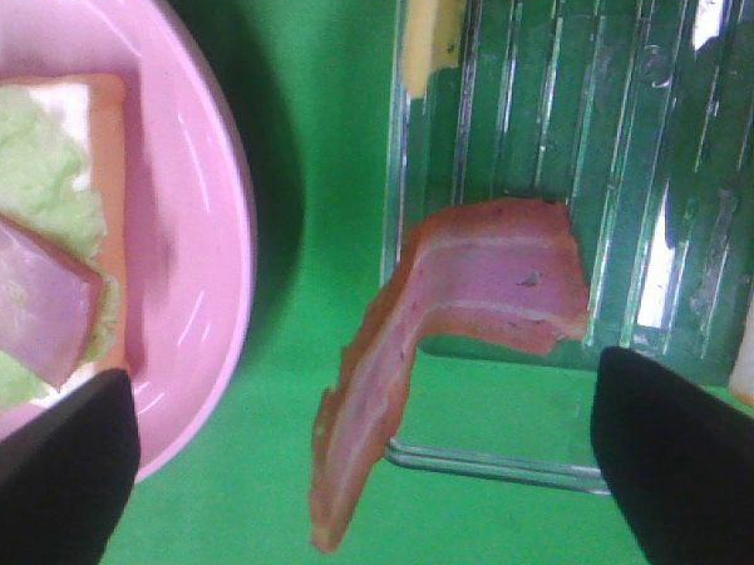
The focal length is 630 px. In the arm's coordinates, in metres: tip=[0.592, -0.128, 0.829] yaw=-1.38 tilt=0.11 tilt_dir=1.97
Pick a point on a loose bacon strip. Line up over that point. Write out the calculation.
Loose bacon strip: at (453, 303)
Going straight down, the gripper lands at: (353, 403)
Gap right in the picture: about 0.025 m
Gap up in the picture: about -0.017 m, after correcting for the viewing angle (in raw pixels, the point is above the landing spot)
Picture right, in the arm's axes = (cos(yaw), sin(yaw)) = (cos(-1.38), sin(-1.38)) = (0.190, -0.982)
Picture up, in the arm's axes = (-sin(yaw), cos(yaw)) = (0.982, 0.190)
Move = gap right * picture right + gap up * picture up = 0.025 * (0.190, -0.982) + (-0.017) * (0.982, 0.190) = (-0.012, -0.028) m
New position = tip + move = (0.592, -0.128) + (-0.012, -0.028) = (0.580, -0.156) m
Distance to move = sqrt((-0.012)^2 + (-0.028)^2) = 0.030 m
Lined up before moving (within 0.02 m)? 0.030 >= 0.02, so no
